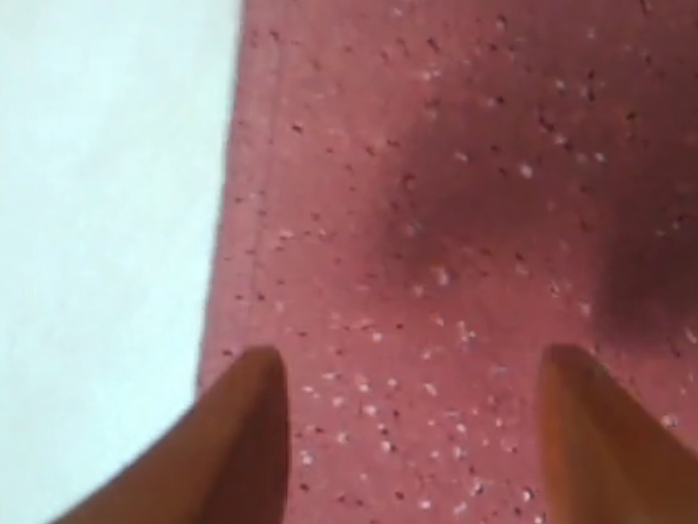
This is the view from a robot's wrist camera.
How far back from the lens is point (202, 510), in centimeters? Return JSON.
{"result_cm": 8.2}
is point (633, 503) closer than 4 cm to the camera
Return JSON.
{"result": false}
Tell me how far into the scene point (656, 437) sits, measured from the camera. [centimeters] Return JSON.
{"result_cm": 8.9}
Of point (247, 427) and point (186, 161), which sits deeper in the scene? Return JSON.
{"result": "point (186, 161)"}
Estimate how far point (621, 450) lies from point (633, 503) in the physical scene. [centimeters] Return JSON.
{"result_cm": 0.9}
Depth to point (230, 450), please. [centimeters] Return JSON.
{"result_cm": 9.2}
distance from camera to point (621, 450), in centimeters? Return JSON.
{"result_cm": 8.6}
